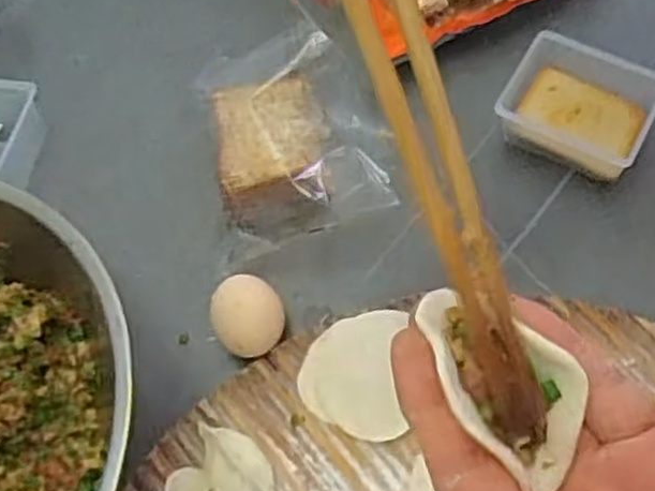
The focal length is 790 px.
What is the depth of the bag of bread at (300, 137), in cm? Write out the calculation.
Endpoints: (274, 37), (330, 230)
True span ≈ 12.7 cm
Apparent span = sqrt((330 - 274)^2 + (230 - 37)^2) = 201 px
Distance = focal length * true span / apparent span = 790 * 12.7 / 201 = 49.9 cm
